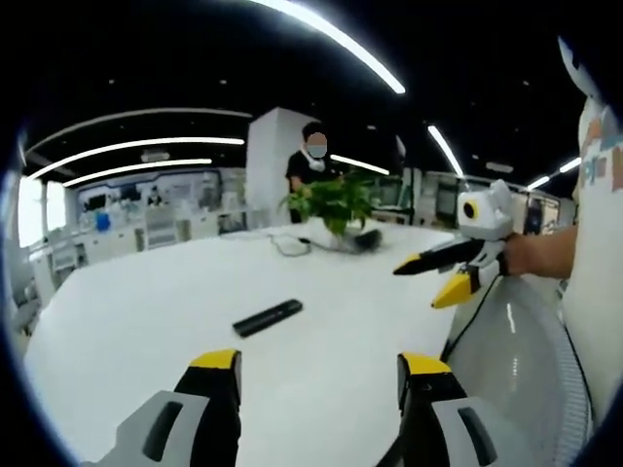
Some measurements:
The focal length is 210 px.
When you look at this picture and think about how far things are from the camera, which would you say is nearer, point (297, 272) or point (490, 197)?
A) point (297, 272)
B) point (490, 197)
B) point (490, 197)

When you look at this picture and think about how far things are from the camera, which would you say is nearer, point (387, 359) or the potted plant near (336, 205)?
A) the potted plant near (336, 205)
B) point (387, 359)
B) point (387, 359)

When you look at this picture and think about how far things are from the camera, which would you say is nearer, point (466, 150) or point (370, 267)?
A) point (370, 267)
B) point (466, 150)
A) point (370, 267)

When you look at this picture and think about how far things are from the camera, which would you say is nearer, point (447, 180) or point (409, 327)?
A) point (447, 180)
B) point (409, 327)
B) point (409, 327)

Tell me the distance between point (466, 150) and the potted plant near (336, 205).
A) 8935mm
B) 4435mm
C) 2201mm
B) 4435mm

